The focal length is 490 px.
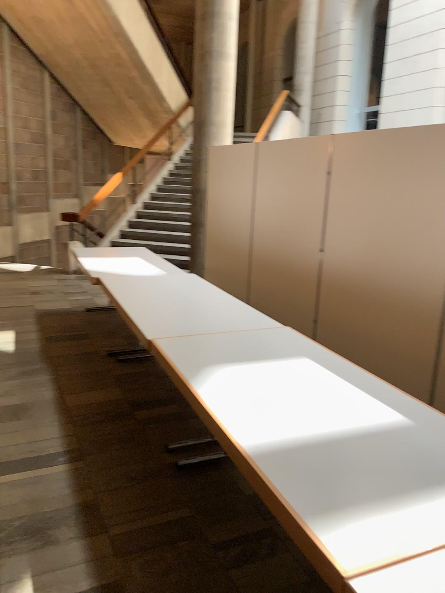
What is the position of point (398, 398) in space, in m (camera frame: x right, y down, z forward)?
(0.71, 0.44, 1.98)

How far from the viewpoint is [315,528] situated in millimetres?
1237

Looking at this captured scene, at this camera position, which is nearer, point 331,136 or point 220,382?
point 220,382

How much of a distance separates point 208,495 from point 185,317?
1027mm

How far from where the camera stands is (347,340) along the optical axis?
3.74 metres

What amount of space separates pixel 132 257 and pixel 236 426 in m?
3.46

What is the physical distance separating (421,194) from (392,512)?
2211 mm

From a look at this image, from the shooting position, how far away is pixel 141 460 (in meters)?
2.77

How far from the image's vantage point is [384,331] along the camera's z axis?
3377mm

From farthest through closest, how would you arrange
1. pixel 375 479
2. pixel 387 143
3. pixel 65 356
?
pixel 65 356
pixel 387 143
pixel 375 479

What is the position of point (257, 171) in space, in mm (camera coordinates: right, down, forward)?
(353, -1175, 4883)

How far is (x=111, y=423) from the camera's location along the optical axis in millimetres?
3158

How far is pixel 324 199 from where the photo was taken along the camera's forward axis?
391 cm

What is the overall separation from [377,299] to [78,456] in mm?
2180

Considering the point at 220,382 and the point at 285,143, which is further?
the point at 285,143

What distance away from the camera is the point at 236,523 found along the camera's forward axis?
2.31 meters

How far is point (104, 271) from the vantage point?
423cm

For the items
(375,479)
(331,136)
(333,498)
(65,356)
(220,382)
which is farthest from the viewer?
(65,356)

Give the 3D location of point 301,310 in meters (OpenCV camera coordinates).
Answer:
(0.70, 0.18, 4.32)

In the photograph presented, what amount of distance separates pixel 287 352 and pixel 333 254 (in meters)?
1.57

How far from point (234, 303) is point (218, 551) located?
5.54 feet

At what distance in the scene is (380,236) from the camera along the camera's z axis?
3.36 metres

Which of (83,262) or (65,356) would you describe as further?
(83,262)
